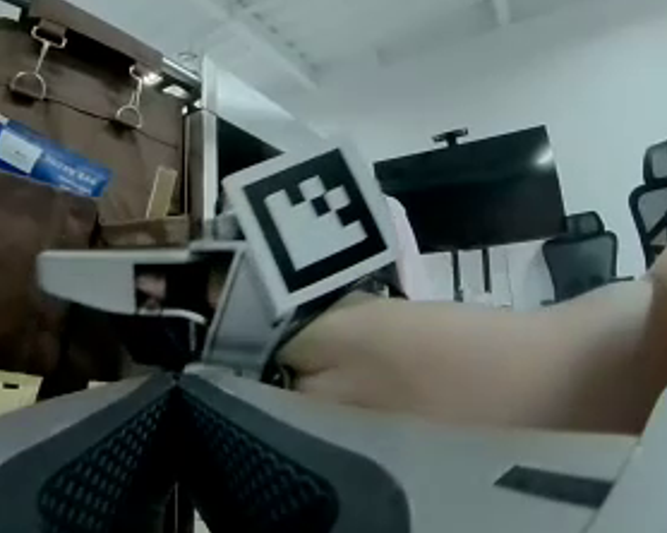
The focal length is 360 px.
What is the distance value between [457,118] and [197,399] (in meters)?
3.846

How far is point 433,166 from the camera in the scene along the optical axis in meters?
2.883

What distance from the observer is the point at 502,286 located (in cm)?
344.0

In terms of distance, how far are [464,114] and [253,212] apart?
379.4 centimetres

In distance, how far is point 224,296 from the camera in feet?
0.492

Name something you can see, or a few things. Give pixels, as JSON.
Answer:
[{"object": "cream card", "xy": [1, 397]}]

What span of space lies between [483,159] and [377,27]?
166.0 centimetres

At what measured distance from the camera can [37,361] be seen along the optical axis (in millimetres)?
214

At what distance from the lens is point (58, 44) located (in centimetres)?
20.0

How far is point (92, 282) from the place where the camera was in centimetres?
15.4

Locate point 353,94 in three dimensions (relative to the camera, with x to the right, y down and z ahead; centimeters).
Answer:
(31.0, -182.2, 379.5)

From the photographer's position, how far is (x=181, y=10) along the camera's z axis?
226.5 centimetres

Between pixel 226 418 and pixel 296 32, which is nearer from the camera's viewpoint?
pixel 226 418

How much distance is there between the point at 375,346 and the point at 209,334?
8.4 cm

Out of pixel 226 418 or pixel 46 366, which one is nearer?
pixel 226 418

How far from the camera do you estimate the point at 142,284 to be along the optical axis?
0.158 meters

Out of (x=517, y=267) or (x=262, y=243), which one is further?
(x=517, y=267)

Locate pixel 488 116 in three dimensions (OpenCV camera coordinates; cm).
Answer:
(151.5, -131.2, 336.3)
